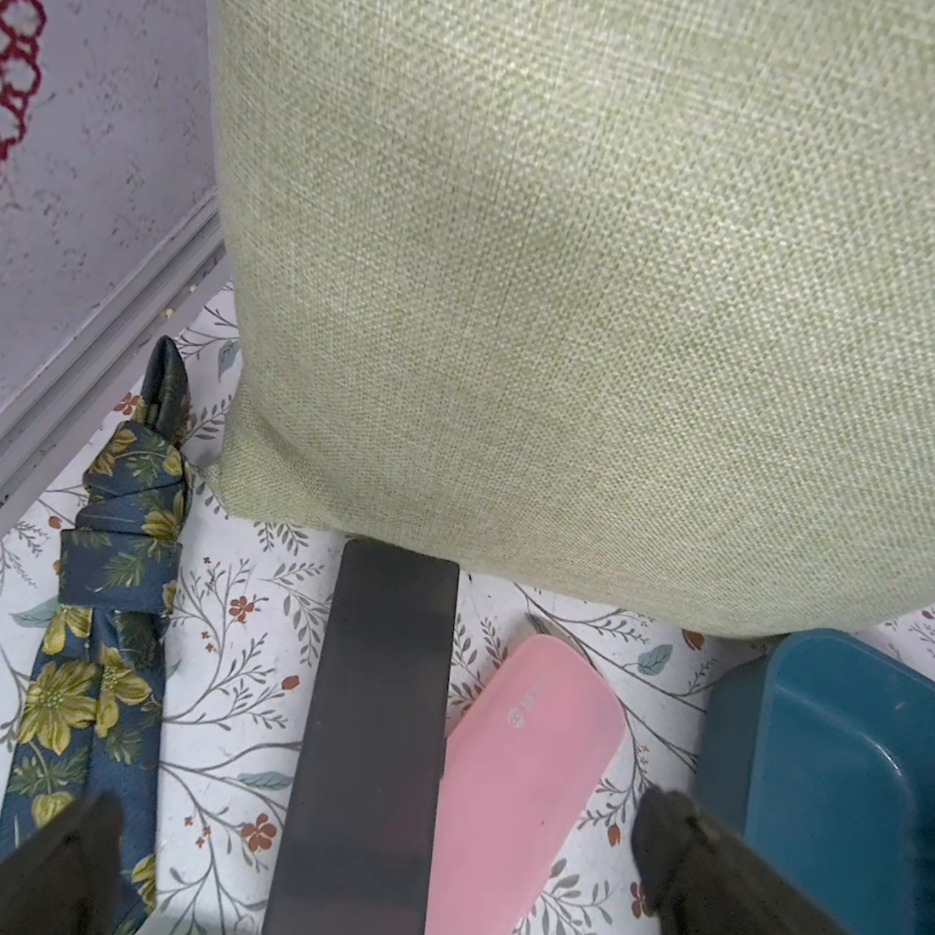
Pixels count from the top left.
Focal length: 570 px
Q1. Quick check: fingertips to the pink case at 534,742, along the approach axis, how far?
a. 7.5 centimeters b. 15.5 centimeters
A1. b

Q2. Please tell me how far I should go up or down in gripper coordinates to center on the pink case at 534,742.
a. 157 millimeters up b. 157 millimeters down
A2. b

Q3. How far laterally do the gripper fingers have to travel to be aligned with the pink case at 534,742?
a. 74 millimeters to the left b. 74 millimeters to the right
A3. b

